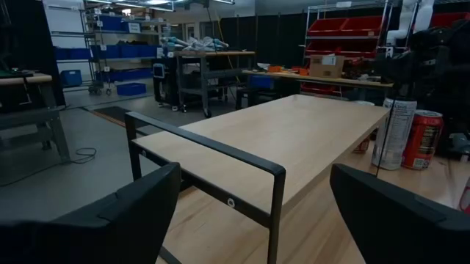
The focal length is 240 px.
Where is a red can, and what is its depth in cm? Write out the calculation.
Location: (428, 123)
Endpoints: (414, 168), (431, 111)
Apparent size = √((431 - 414)² + (168 - 111)²) = 59 px
Physical size ≈ 12.4 cm
Depth = focal length · physical size / apparent size = 240 · 12.4 / 59 = 50.4 cm
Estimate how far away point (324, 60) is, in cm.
253.8
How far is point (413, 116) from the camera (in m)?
0.474
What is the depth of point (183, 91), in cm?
359.5
